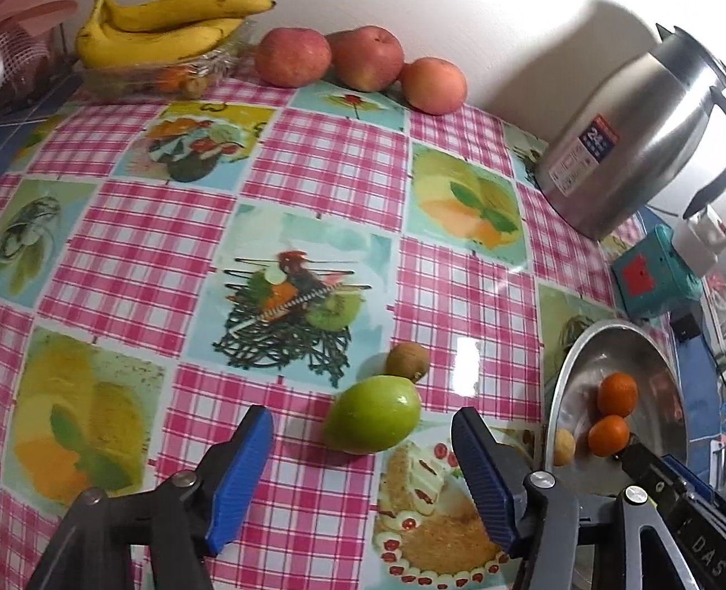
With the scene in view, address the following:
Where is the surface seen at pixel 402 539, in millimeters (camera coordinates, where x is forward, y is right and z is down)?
(162, 24, 141)

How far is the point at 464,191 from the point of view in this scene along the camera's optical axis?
0.293m

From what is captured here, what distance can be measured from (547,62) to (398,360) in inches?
16.06

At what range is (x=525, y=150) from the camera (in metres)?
0.374

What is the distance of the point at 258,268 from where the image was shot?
0.215 meters

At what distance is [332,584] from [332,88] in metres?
0.434

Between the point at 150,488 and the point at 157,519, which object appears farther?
the point at 150,488

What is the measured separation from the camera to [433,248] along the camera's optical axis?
0.257 meters

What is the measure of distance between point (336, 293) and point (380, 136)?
0.559ft

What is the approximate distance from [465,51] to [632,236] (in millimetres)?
333

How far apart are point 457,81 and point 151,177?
308 millimetres

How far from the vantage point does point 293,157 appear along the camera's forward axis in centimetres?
26.2

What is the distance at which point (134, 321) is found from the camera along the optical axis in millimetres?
179

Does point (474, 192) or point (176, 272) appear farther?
point (474, 192)

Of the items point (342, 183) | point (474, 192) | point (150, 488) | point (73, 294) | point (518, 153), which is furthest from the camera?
point (518, 153)

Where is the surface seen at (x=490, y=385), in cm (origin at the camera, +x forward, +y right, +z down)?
(21.9, 8.8, 6.1)

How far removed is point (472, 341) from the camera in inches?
9.03

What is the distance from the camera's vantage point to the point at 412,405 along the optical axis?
0.548 feet

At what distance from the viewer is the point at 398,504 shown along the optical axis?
0.172m

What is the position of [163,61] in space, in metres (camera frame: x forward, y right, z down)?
(0.229, -0.186, -0.227)

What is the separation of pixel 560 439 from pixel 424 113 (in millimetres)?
349

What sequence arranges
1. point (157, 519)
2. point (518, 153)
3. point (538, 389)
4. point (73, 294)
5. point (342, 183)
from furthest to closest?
1. point (518, 153)
2. point (342, 183)
3. point (538, 389)
4. point (73, 294)
5. point (157, 519)

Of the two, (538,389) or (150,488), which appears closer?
(150,488)
